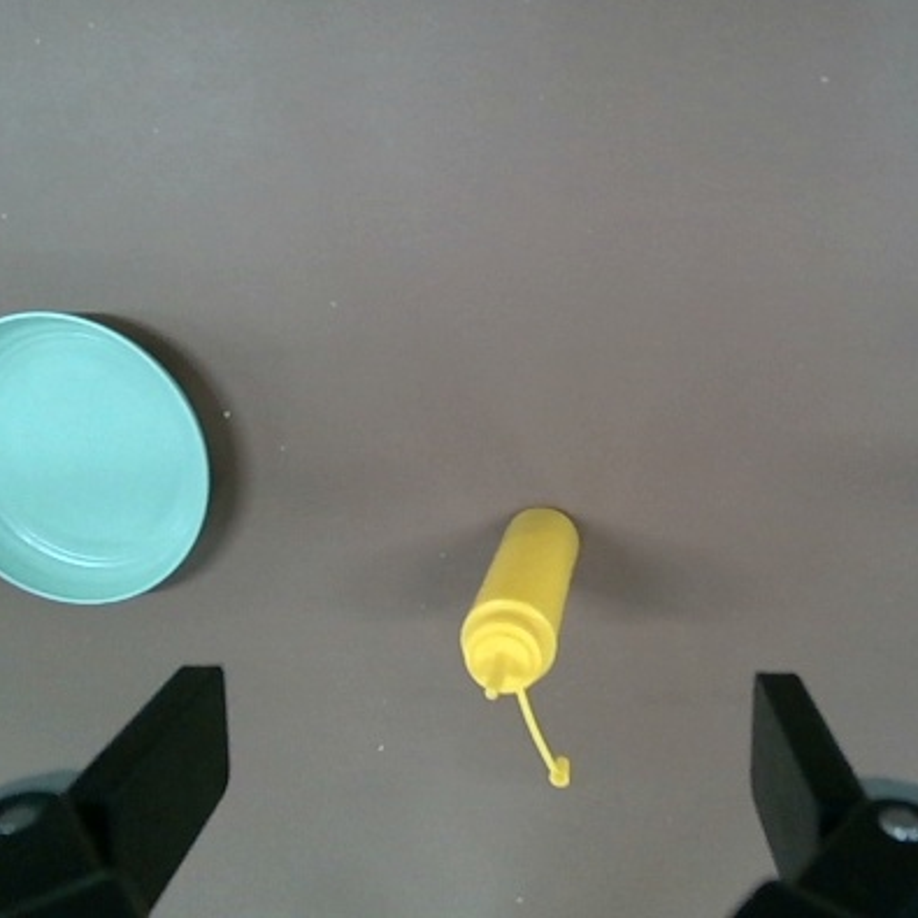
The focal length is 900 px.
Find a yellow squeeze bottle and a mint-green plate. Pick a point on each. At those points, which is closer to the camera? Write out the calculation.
Yellow squeeze bottle: at (512, 626), depth ≈ 43.5 cm
Mint-green plate: at (63, 442), depth ≈ 59.8 cm
Compare the depths: 43.5 < 59.8
Closer: yellow squeeze bottle
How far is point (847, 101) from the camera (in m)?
0.500
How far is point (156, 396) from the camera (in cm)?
58.0
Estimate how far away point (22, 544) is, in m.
0.614
